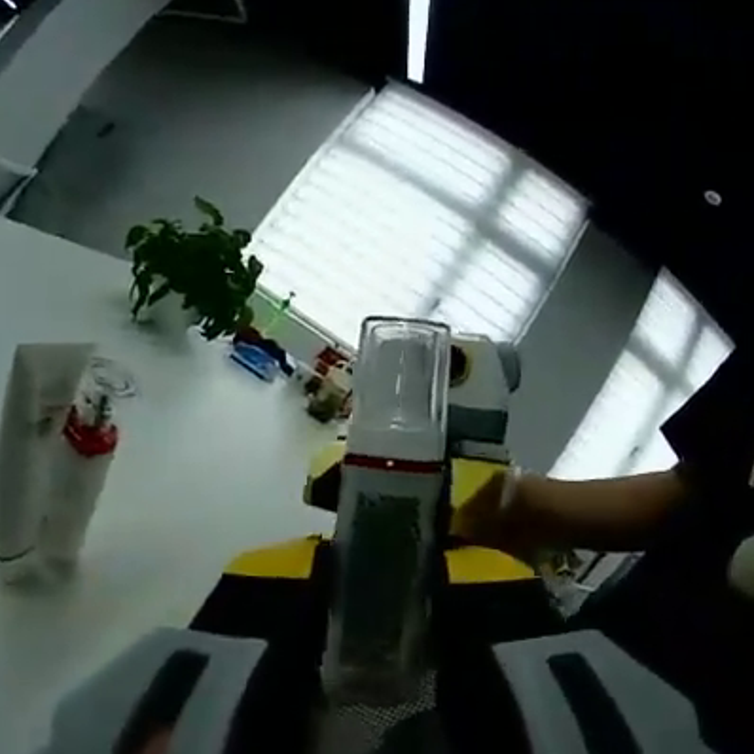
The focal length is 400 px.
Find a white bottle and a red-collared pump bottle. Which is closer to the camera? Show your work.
White bottle: pixel (387, 544), depth ~ 10.2 cm
Red-collared pump bottle: pixel (82, 478), depth ~ 19.8 cm
Comparison: 10.2 < 19.8
Answer: white bottle
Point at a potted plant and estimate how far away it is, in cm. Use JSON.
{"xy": [197, 266], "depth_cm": 83.3}
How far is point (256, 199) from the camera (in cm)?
242.8
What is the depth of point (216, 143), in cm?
238.6
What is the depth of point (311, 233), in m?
2.464
